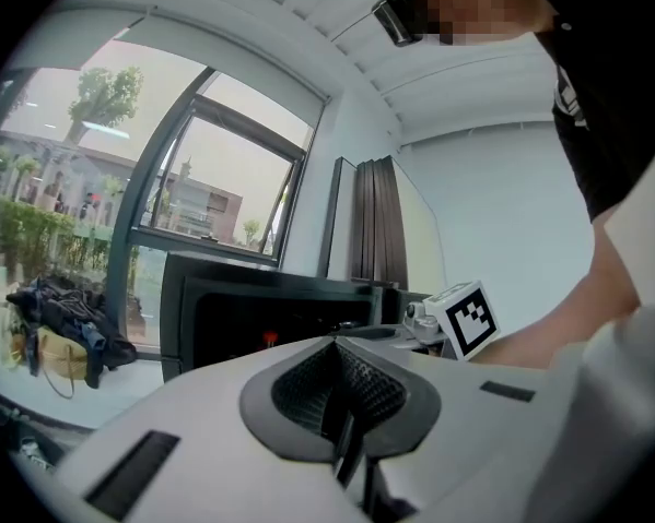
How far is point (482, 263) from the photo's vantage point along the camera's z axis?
100.3 centimetres

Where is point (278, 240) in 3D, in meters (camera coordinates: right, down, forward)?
(-0.325, -0.137, 1.064)

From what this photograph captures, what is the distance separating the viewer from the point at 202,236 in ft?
2.855

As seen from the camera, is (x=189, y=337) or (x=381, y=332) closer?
(x=189, y=337)

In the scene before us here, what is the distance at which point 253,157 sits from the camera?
3.159 feet

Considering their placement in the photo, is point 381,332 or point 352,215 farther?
point 352,215

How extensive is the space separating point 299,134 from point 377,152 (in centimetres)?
66.0

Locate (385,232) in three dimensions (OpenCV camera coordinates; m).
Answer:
(0.275, -0.141, 0.749)

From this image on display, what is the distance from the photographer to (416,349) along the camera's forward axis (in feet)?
0.482

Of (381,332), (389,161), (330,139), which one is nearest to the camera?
(381,332)

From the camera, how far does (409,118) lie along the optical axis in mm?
1398

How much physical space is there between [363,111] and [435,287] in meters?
1.492

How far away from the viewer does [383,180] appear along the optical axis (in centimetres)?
79.7

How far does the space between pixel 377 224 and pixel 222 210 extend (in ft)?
3.081

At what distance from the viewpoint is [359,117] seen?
3.456 feet

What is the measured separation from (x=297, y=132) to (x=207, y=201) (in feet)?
2.719

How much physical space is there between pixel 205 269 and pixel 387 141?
1.803 m

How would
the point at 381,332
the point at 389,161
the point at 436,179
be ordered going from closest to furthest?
the point at 381,332 < the point at 389,161 < the point at 436,179

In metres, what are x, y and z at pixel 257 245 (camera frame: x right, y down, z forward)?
(-0.492, -0.115, 1.112)

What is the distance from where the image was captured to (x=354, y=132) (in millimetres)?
1026

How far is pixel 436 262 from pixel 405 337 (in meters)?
1.083

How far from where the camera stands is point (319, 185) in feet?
2.904

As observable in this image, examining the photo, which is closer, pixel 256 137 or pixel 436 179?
pixel 256 137
